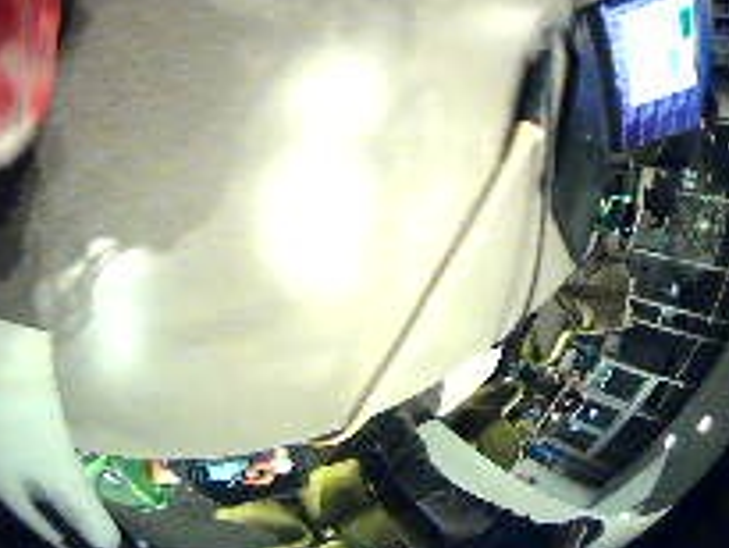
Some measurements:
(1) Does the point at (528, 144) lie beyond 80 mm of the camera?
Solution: yes
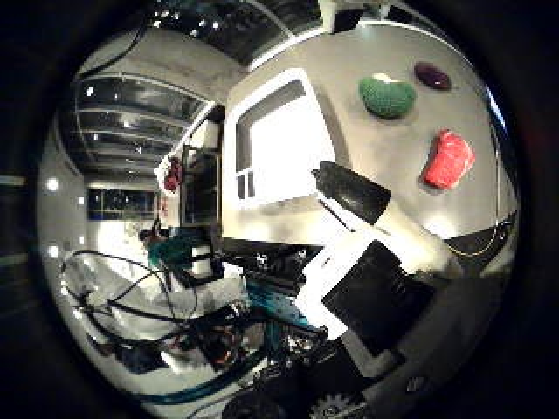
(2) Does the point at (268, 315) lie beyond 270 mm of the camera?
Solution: yes
